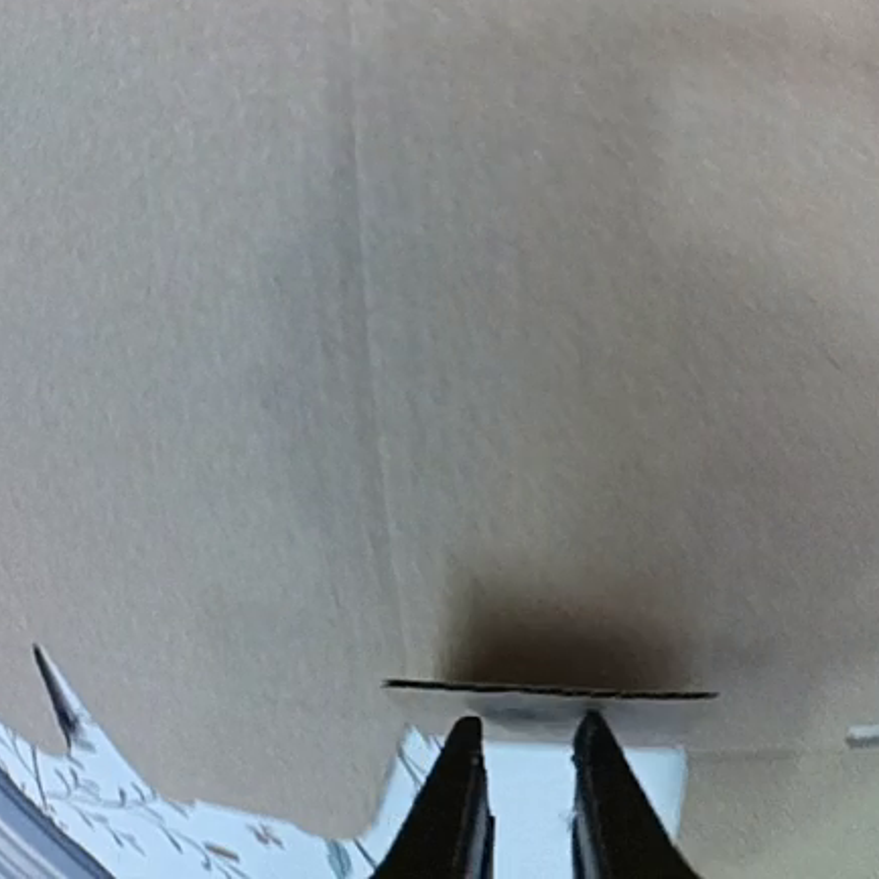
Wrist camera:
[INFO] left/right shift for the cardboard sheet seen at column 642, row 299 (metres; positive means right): 0.014
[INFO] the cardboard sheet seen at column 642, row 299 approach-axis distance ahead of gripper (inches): 0.7
